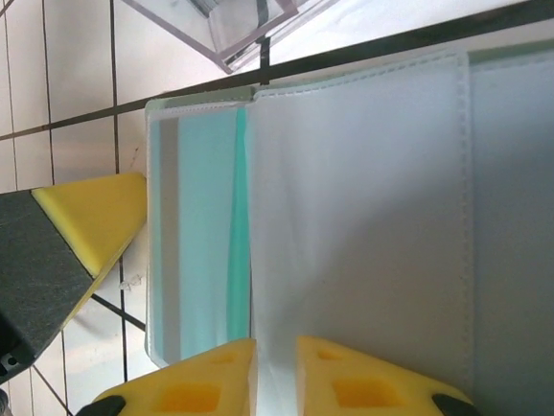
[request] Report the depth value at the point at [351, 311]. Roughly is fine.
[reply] About 8 cm.
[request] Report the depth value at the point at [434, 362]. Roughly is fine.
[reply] About 7 cm.
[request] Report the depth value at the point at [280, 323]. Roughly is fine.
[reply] About 10 cm.
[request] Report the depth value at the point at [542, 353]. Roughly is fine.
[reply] About 6 cm.
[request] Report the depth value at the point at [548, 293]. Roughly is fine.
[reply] About 6 cm.
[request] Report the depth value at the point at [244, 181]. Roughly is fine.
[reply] About 10 cm.
